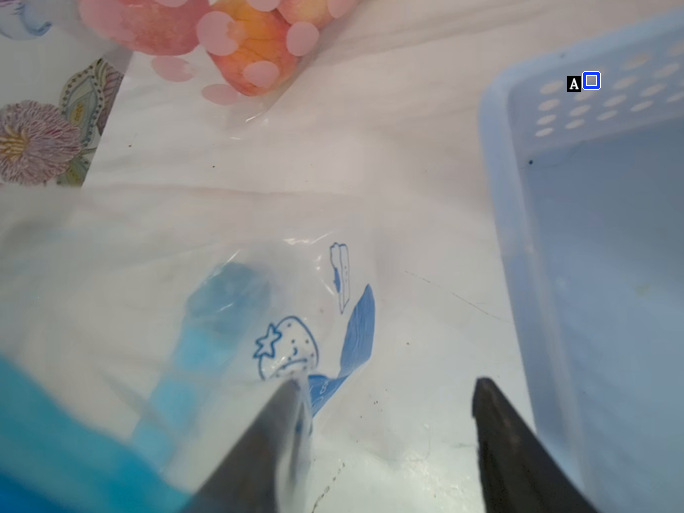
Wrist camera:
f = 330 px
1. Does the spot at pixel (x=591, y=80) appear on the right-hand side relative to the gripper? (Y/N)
Y.
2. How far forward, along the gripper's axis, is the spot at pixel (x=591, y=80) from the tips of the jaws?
0.073 m.
